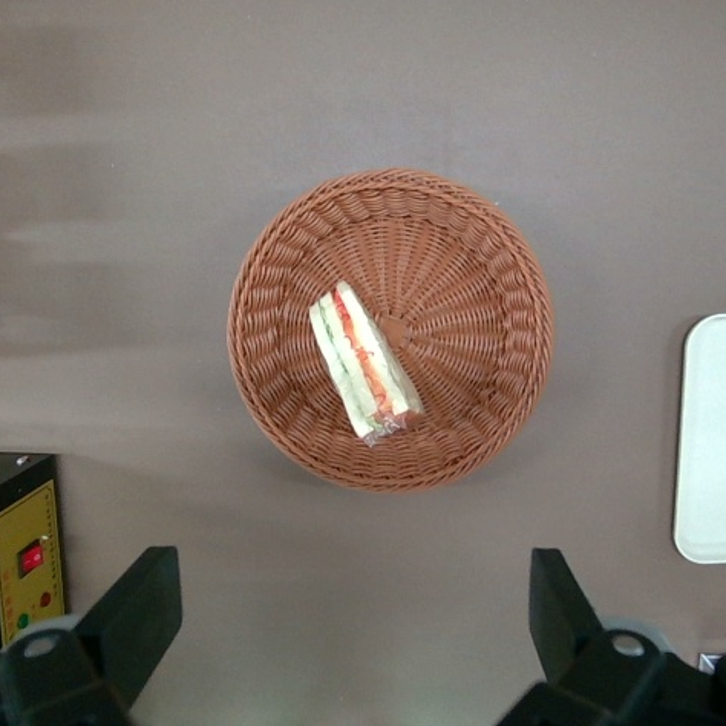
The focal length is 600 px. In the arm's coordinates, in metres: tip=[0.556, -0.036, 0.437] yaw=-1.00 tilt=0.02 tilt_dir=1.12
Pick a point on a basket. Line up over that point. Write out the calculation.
Basket: pixel (475, 284)
Going straight down, the gripper lands at: (390, 367)
Gap right in the picture ≈ 0.080 m
Gap up in the picture ≈ 0.067 m
Picture right, in the arm's axes = (cos(yaw), sin(yaw)) = (cos(-1.00), sin(-1.00)) = (0.540, -0.841)
Picture up, in the arm's axes = (-sin(yaw), cos(yaw)) = (0.841, 0.540)
Move = gap right × picture right + gap up × picture up = 0.080 × (0.540, -0.841) + 0.067 × (0.841, 0.540) = (0.100, -0.031) m
New position = tip + move = (0.556, -0.036) + (0.100, -0.031) = (0.656, -0.067) m
Length of the move = √(0.100² + (-0.031)²) = 0.105 m
Lined up before the move (within 0.02 m)? 0.105 ≥ 0.02, so no
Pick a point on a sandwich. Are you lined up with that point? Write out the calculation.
Sandwich: pixel (365, 366)
Going straight down, the gripper lands at: (390, 367)
Gap right in the picture ≈ -0.022 m
Gap up in the picture ≈ 0.001 m
Picture right, in the arm's axes = (cos(yaw), sin(yaw)) = (cos(-1.00), sin(-1.00)) = (0.540, -0.841)
Picture up, in the arm's axes = (-sin(yaw), cos(yaw)) = (0.841, 0.540)
Move = gap right × picture right + gap up × picture up = -0.022 × (0.540, -0.841) + 0.001 × (0.841, 0.540) = (-0.011, 0.019) m
New position = tip + move = (0.556, -0.036) + (-0.011, 0.019) = (0.545, -0.017) m
Length of the move = √((-0.011)² + 0.019²) = 0.022 m
Lined up (within 0.02 m)? 0.022 ≥ 0.02, so no
